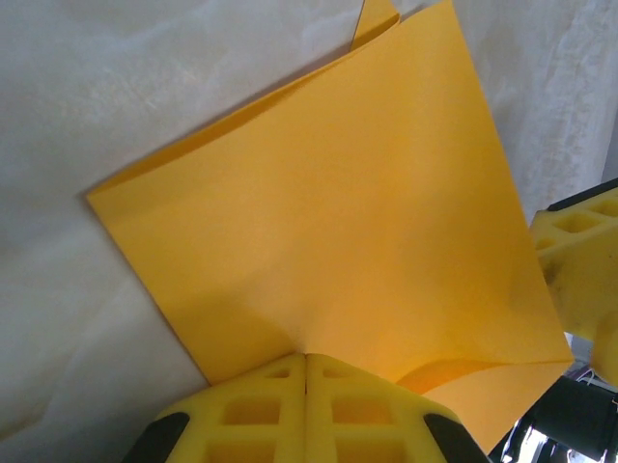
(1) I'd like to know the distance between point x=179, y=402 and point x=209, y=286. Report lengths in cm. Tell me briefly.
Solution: The distance is about 2.2 cm.
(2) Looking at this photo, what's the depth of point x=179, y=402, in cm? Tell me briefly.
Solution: The depth is 6.8 cm.
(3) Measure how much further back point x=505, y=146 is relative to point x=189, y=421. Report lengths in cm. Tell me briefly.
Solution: It's 11.1 cm deeper.
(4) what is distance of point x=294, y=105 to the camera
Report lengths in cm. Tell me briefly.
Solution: About 7.3 cm.
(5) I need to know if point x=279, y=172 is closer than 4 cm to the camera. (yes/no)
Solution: No.
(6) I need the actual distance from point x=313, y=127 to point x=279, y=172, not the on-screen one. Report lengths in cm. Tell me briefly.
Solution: I get 1.2 cm.
